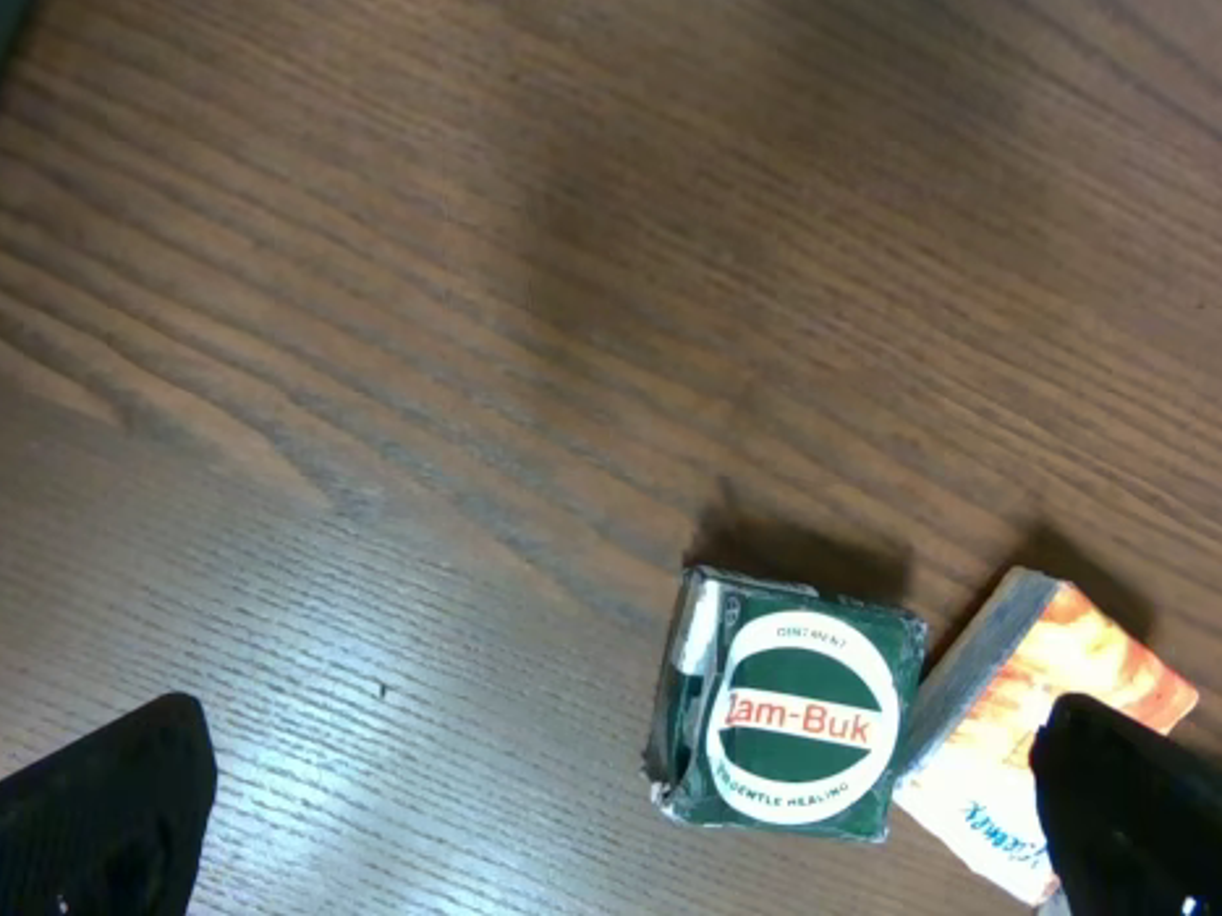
(1) Please check if the green Zam-Buk box's width goes beyond 1 inch.
Solution: yes
(2) Estimate the camera's range to the green Zam-Buk box. Round it.
Solution: 8 inches
